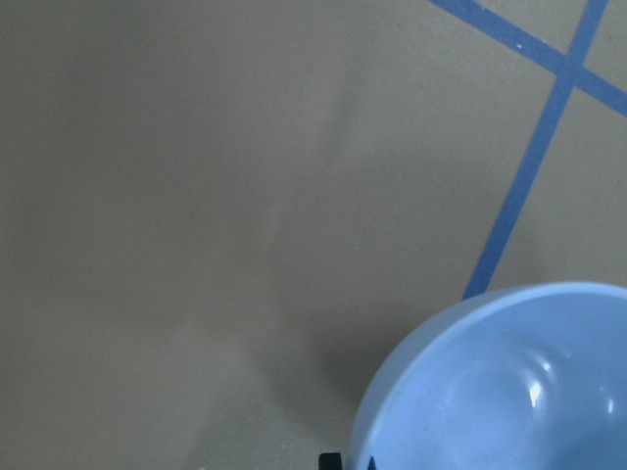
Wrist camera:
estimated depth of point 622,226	218 mm
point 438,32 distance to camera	192 mm
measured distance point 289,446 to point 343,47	170 mm
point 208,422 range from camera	190 mm
